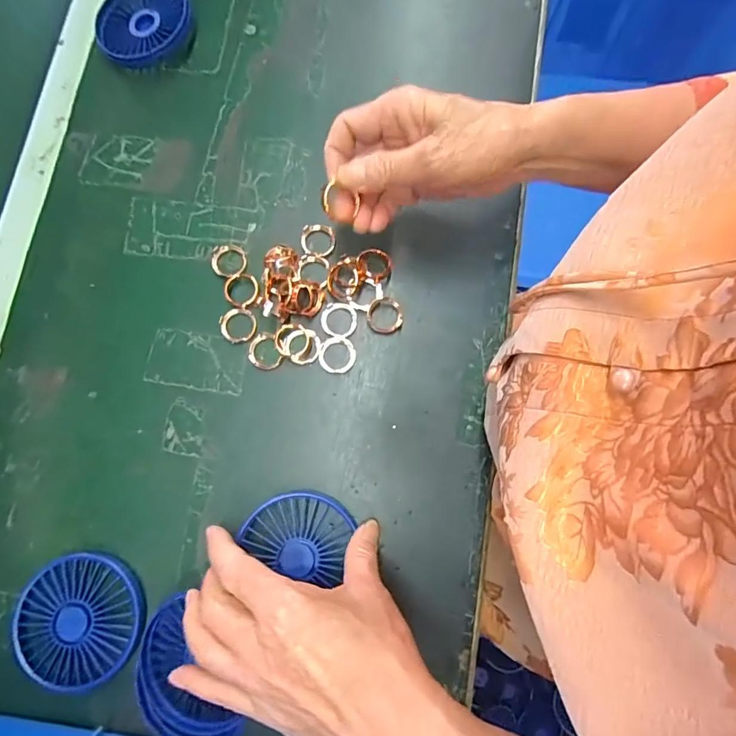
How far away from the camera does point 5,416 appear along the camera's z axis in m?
0.344

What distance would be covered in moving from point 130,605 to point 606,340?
1.134ft

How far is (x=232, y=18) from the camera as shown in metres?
0.404

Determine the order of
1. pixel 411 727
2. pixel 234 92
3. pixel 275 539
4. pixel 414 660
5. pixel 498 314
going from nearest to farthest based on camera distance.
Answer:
pixel 411 727
pixel 414 660
pixel 275 539
pixel 498 314
pixel 234 92

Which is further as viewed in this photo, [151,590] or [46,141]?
[46,141]

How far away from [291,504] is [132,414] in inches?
5.66

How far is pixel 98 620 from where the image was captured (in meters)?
0.308

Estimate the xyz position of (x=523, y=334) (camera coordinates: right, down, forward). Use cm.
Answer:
(8.4, -1.8, 24.1)

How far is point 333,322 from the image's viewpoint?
13.92 inches

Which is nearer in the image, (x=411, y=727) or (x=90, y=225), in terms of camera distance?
(x=411, y=727)

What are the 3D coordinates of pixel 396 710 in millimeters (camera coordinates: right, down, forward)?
(13, 158, 207)

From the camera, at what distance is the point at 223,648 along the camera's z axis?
247 mm

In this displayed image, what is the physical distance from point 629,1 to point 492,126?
0.655 metres

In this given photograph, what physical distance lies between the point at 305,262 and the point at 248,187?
8.7 cm

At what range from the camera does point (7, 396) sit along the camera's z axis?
1.137 feet

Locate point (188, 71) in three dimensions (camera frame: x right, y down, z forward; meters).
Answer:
(-0.160, -0.264, 0.399)

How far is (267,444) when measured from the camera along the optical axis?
0.342 metres

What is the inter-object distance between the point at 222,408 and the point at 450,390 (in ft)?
0.578

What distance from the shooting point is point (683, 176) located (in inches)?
7.89

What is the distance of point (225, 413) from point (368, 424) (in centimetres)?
11.0

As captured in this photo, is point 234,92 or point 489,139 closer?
point 489,139

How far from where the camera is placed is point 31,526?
0.332 meters

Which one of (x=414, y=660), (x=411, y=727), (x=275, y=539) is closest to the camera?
(x=411, y=727)
